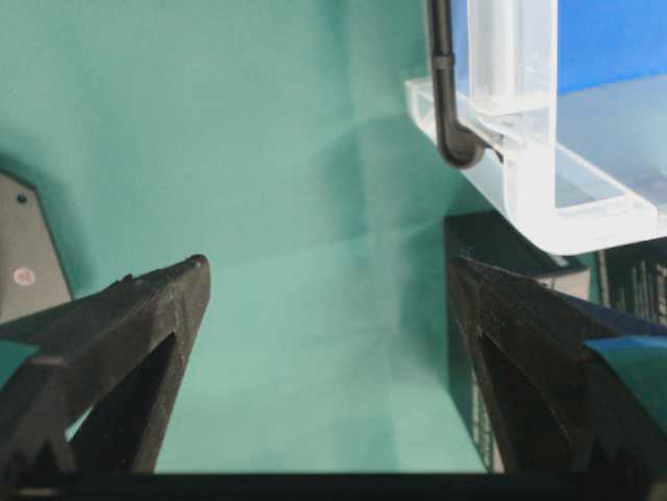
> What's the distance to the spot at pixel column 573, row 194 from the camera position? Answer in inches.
approximately 10.8 in
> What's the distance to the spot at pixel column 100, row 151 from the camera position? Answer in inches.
approximately 14.6 in
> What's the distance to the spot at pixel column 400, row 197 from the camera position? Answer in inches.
approximately 16.4 in
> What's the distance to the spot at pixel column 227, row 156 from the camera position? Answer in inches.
approximately 15.2 in
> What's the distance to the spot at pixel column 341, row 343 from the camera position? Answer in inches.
approximately 17.8 in
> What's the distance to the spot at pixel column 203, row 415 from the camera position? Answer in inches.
approximately 17.9 in
